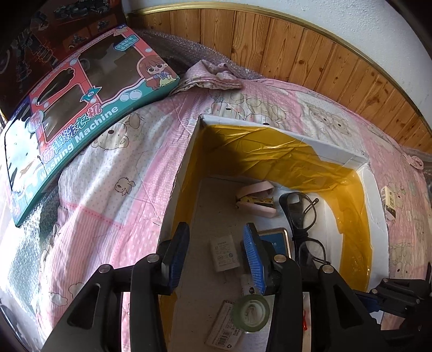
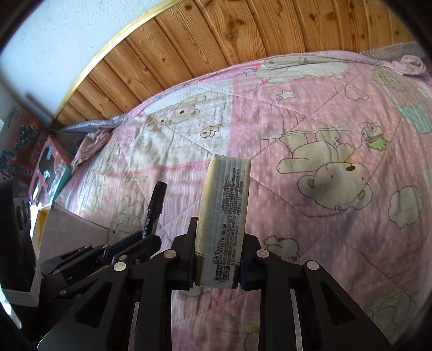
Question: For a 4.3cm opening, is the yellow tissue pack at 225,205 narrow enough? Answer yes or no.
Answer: Yes

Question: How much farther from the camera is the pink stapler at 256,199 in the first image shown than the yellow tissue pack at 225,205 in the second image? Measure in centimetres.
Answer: 13.9cm

